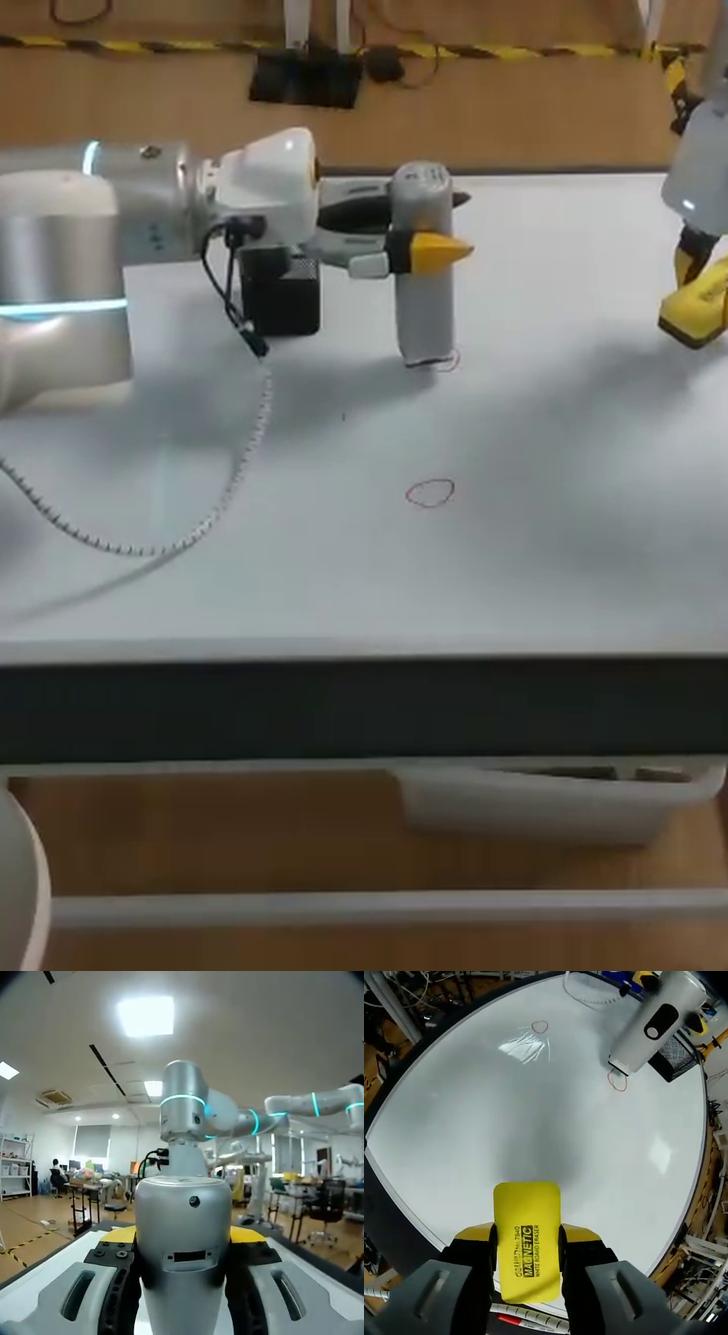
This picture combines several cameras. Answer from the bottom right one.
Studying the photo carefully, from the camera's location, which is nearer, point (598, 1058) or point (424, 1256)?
point (424, 1256)

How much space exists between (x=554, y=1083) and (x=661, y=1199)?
0.245m

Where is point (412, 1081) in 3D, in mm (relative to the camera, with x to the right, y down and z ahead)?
(-222, -126, 180)

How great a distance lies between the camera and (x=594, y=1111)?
20.6 centimetres

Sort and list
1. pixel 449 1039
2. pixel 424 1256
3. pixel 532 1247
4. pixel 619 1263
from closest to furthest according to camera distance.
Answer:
pixel 619 1263, pixel 532 1247, pixel 424 1256, pixel 449 1039

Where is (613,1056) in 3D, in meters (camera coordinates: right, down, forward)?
(0.099, -0.135, 0.184)

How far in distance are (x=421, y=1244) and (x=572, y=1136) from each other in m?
0.265

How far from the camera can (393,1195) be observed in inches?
6.05

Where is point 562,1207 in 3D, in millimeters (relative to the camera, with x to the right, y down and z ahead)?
(21, 66, 185)

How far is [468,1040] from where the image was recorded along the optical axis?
0.657 ft

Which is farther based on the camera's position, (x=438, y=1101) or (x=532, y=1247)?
(x=438, y=1101)

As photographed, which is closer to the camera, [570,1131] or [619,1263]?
[619,1263]

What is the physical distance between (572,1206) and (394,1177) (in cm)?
26.5

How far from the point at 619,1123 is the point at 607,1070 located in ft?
0.292

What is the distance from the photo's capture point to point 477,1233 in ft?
0.256

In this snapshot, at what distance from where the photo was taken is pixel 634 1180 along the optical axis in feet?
0.660

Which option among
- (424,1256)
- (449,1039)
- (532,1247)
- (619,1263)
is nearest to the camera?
(619,1263)

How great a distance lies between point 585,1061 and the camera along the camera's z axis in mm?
217

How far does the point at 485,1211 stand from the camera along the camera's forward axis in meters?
0.173

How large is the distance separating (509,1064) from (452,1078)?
8.8cm

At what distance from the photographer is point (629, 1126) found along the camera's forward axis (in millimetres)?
210

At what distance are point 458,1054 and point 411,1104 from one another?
11.1 cm

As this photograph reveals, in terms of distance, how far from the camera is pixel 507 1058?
20.2 cm
